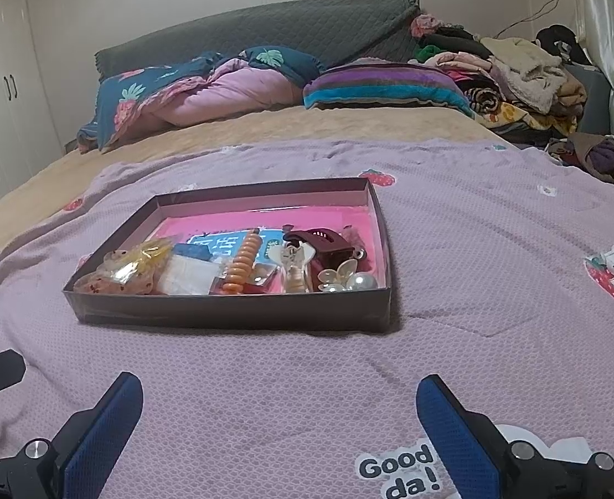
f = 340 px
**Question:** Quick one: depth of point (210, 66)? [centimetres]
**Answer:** 128.7

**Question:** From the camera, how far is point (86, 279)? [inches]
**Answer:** 11.3

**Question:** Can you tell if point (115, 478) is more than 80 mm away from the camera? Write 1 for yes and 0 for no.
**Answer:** 1

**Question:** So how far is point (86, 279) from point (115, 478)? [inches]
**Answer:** 8.1

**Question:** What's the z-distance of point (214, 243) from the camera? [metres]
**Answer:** 0.381

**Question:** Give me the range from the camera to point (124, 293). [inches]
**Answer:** 10.8

